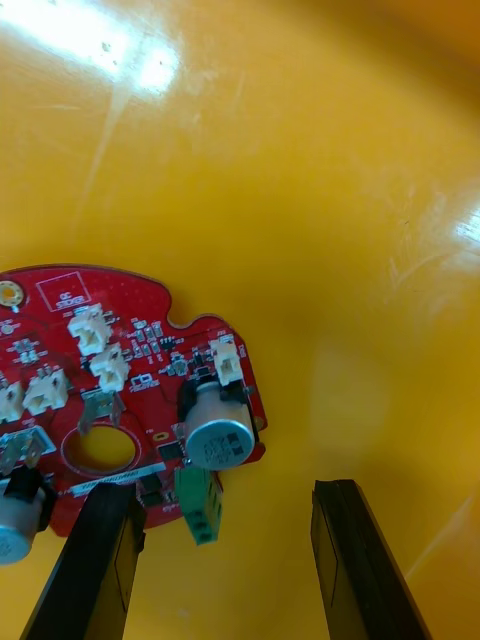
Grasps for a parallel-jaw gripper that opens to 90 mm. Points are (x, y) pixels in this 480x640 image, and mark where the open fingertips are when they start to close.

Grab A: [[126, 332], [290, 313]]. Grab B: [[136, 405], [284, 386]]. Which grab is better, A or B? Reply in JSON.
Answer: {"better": "B", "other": "misses"}

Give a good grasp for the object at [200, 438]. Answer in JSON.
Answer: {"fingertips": [[128, 407], [293, 394]]}

